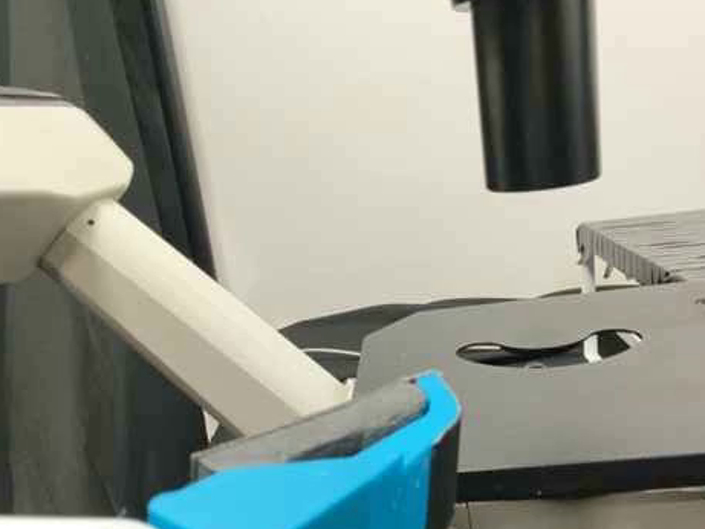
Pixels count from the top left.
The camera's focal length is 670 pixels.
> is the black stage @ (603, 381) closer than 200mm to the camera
no
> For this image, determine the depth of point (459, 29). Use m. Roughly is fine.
Maybe 0.87m.
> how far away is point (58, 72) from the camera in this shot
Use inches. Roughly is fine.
33in.
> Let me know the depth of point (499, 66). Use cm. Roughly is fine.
It's roughly 25cm from the lens.
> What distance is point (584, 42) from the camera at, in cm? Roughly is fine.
Depth: 25cm.
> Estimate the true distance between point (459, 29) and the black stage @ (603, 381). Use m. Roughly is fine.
Close to 0.69m.
